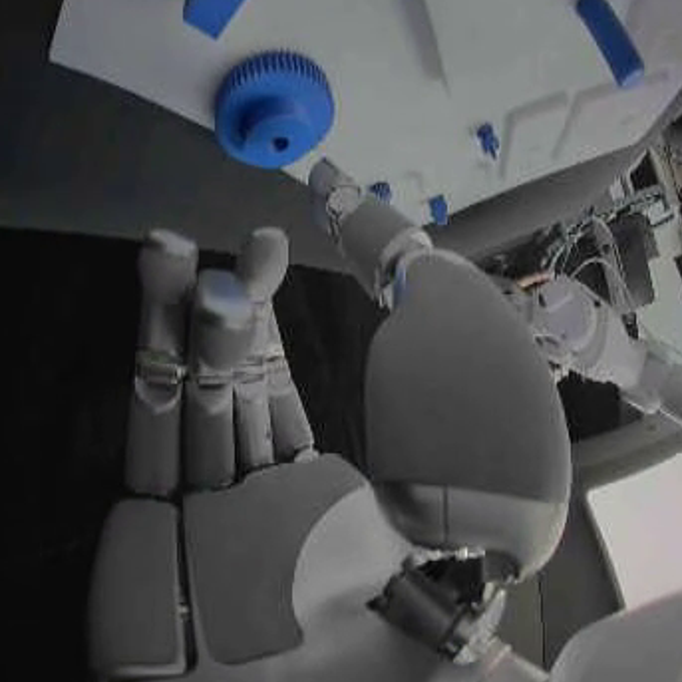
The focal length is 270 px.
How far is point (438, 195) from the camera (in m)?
0.278
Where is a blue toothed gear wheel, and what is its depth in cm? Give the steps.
Pixel: (271, 110)
Opposite edges: (275, 52), (275, 168)
Size in the image = 168 − 52 = 116 px
Real size ≈ 5.0 cm
Depth = focal length × real size / size in the image = 270 × 5.0 / 116 = 11.6 cm
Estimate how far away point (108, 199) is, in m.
0.162
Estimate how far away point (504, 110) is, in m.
0.152
